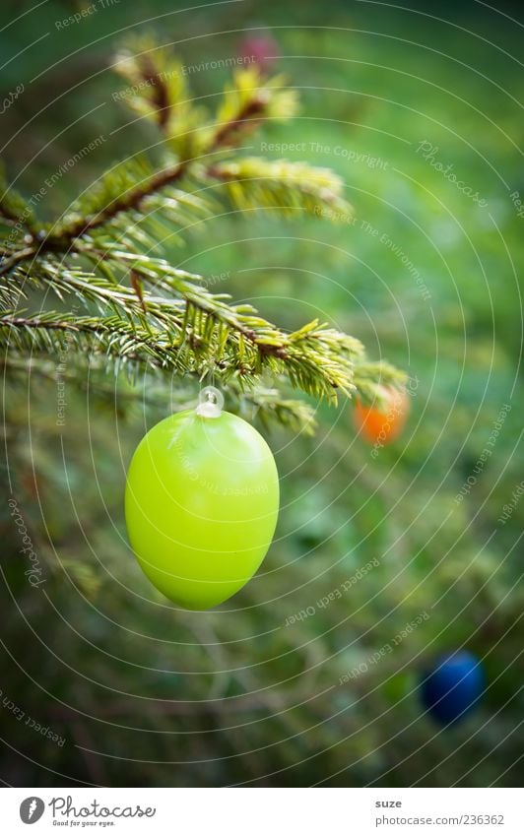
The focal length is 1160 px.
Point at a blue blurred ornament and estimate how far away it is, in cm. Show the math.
Pixel: (452, 685)
Opposite edges: (433, 717), (472, 653)
Apparent size = √((472 - 433)² + (717 - 653)²) = 75 px
Real size ≈ 4.5 cm
Distance from the camera = focal length × real size / apparent size = 1160 × 4.5 / 75 = 69.6 cm
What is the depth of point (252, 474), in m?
0.442
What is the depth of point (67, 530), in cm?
67.5
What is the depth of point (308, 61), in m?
0.924
